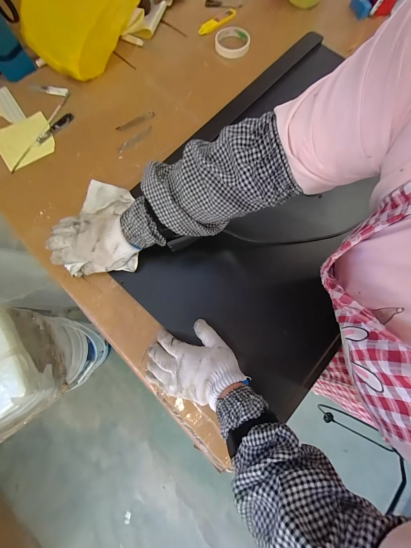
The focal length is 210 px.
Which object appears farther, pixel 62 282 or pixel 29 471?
pixel 29 471

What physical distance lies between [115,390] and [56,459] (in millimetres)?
412

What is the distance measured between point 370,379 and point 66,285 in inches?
18.78

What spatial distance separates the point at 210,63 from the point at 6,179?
0.587 m

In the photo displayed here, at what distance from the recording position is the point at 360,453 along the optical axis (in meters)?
1.033

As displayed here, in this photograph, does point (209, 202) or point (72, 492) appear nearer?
point (209, 202)

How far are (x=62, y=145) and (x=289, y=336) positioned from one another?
0.674m

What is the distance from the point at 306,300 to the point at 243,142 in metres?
0.380

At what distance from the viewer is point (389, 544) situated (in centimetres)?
14.1

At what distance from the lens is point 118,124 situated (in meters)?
0.488

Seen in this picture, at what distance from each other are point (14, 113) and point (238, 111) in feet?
1.764

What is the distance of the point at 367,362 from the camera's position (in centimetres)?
19.2

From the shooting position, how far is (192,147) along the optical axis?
0.253 metres

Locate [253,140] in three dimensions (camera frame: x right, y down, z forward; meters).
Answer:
(0.050, -0.140, 0.216)

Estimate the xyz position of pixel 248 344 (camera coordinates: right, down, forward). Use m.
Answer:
(0.098, 0.160, 0.464)

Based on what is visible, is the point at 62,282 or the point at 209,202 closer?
the point at 209,202

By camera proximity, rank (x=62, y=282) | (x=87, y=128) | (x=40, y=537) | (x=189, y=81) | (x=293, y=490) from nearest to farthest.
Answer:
(x=293, y=490), (x=62, y=282), (x=87, y=128), (x=189, y=81), (x=40, y=537)

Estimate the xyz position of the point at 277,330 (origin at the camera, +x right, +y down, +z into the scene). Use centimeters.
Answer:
(16.4, 12.9, 47.1)

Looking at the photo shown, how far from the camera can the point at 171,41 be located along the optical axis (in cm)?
56.6

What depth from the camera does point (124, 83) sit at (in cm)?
51.9

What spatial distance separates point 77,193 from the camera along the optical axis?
0.449m

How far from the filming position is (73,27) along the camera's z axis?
1.641ft

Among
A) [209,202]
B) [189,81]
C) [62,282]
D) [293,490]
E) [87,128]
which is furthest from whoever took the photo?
[189,81]
